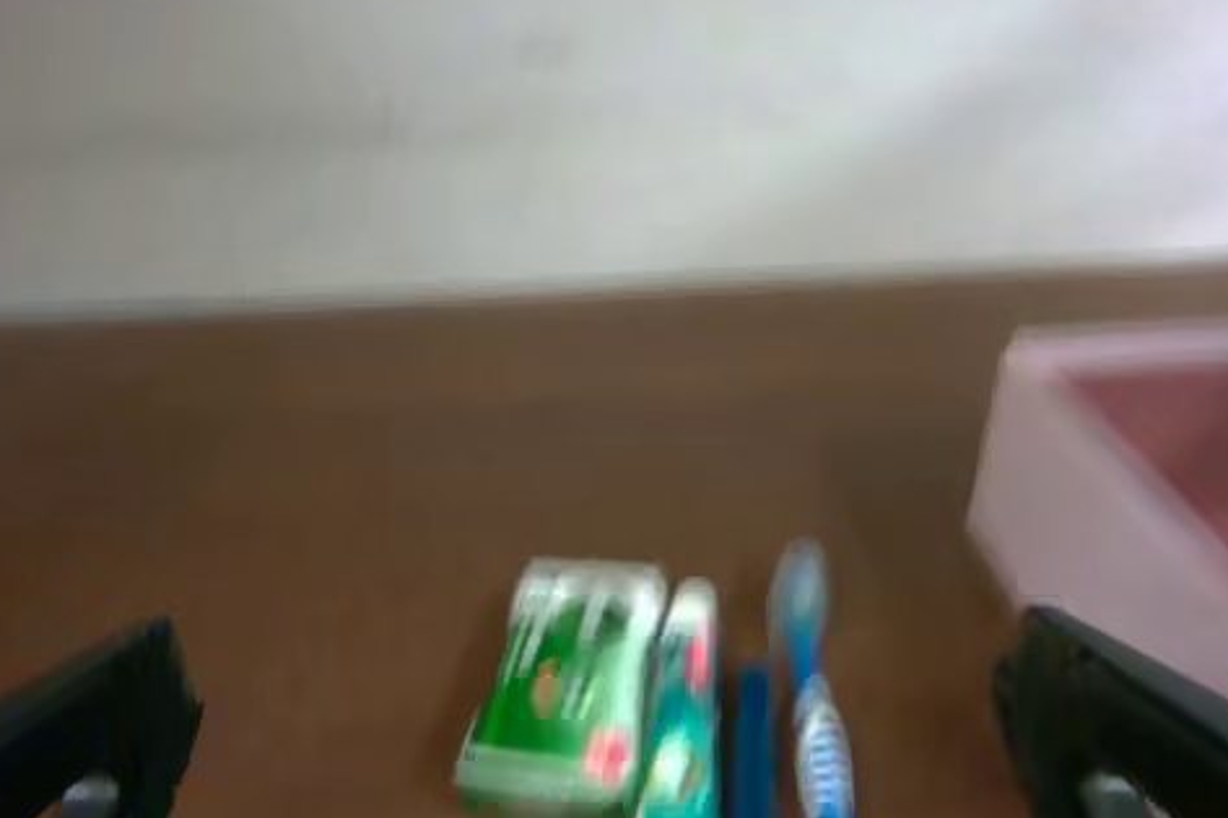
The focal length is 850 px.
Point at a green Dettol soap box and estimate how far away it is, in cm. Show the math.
Location: (554, 743)
Edge pixels: (496, 679), (643, 698)
Span in the image = √((643 − 496)² + (698 − 679)²) = 148 px
Physical span ≈ 5.0 cm
Depth = focal length × physical span / span in the image = 850 × 5.0 / 148 = 28.7 cm
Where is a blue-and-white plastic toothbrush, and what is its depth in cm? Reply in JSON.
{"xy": [800, 572], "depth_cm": 33.2}
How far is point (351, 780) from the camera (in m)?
0.290
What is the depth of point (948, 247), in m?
0.628
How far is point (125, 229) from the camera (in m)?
0.625
